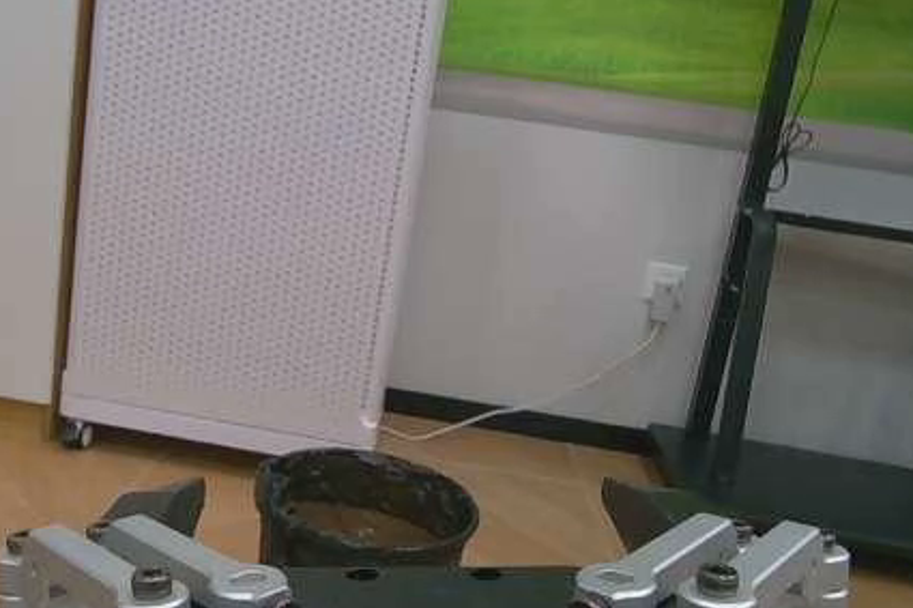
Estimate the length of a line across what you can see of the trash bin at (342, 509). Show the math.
Physical size ≈ 23.5 cm
Edges: (256, 509), (477, 509)
Size in the image = 477 − 256 = 221 px
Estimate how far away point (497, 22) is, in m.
1.770
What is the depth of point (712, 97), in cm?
175.1
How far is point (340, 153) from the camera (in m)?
1.361
